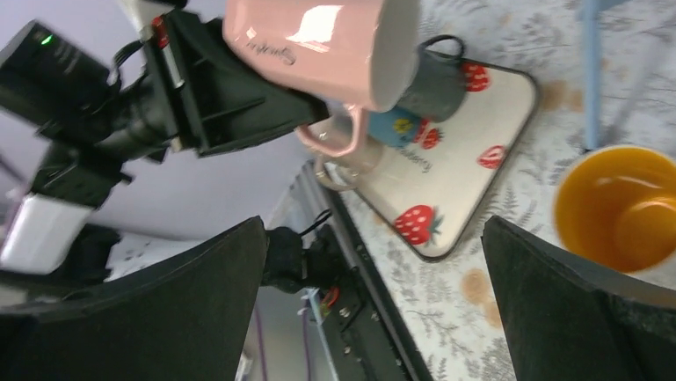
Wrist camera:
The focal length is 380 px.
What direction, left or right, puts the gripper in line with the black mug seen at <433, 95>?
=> The answer is right.
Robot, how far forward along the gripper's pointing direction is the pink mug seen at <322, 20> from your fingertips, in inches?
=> Close to 4.4 in.
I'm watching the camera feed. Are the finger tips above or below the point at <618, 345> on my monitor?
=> The finger tips appear above the point at <618, 345> in the image.
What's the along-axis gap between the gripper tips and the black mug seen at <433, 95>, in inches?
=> I'd say 13.0 in.
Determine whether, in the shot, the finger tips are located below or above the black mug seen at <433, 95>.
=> In the shot, the finger tips are below the black mug seen at <433, 95>.
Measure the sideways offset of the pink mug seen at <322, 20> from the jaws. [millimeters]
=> Just about 28 mm left.
